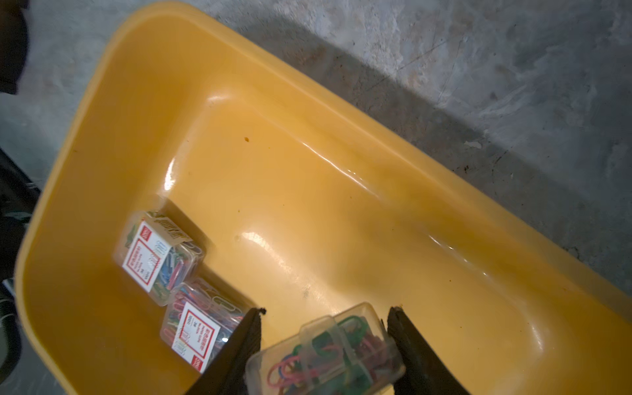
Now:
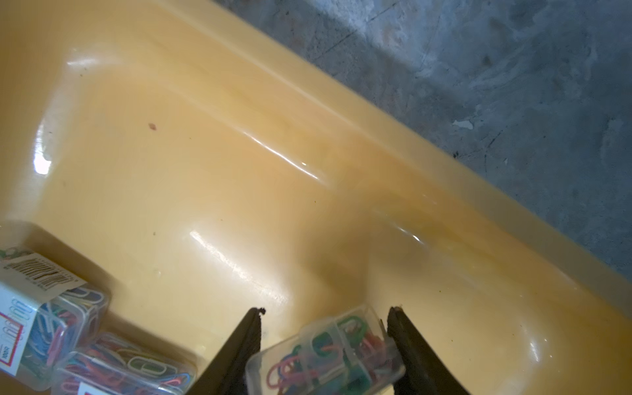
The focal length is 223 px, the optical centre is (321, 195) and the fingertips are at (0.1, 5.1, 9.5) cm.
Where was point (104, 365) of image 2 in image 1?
[200, 296]
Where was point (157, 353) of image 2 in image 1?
[229, 297]
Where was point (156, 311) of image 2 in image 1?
[232, 267]
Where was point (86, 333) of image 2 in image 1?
[189, 273]
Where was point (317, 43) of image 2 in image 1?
[360, 85]
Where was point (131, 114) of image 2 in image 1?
[235, 131]
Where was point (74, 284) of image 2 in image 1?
[187, 239]
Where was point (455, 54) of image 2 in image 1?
[466, 91]
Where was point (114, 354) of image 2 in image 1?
[204, 291]
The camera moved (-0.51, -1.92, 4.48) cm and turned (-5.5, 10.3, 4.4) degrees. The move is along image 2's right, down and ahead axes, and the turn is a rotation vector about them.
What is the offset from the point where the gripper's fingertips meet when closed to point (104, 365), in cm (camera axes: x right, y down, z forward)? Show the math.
Same point in image 1: (200, 296)
Lens distortion: small
Corrected for the turn = (200, 296) rotated by (5.5, -10.3, -4.4) degrees = (157, 293)
Parallax in y = 293 - 365 = -72 px
Pixels from centre = 293 - 195 = 98 px
Depth = (focal length * move down - pixels from centre * move ahead) / parallax = (223 * (-1.92) - 98 * 4.48) / (-72) = (-428.16 - 439.04) / (-72) = -867.2 / (-72) = 12.0 cm
Right of the camera ~ -11.7 cm
Down from the camera ~ 8.6 cm
From the fingertips = (right, down, depth) - fingertips = (-11.7, 8.6, 12.0) - (0.1, 5.1, 9.5) = (-11.8, 3.5, 2.5) cm
Between the fingers? no
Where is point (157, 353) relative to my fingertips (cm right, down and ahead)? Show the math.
Same point in image 1: (229, 297)
Lens distortion: small
Corrected for the turn = (229, 297) rotated by (5.5, -10.3, -4.4) degrees = (191, 289)
Parallax in y = 289 - 353 = -64 px
Pixels from centre = 289 - 195 = 94 px
Depth = (focal length * move down - pixels from centre * move ahead) / parallax = (223 * (-1.92) - 94 * 4.48) / (-64) = (-428.16 - 421.12) / (-64) = -849.28 / (-64) = 13.3 cm
Right of the camera ~ -9.9 cm
Down from the camera ~ 8.8 cm
From the fingertips = (right, down, depth) - fingertips = (-9.9, 8.8, 13.3) - (0.1, 5.1, 9.5) = (-10.0, 3.7, 3.8) cm
Between the fingers? no
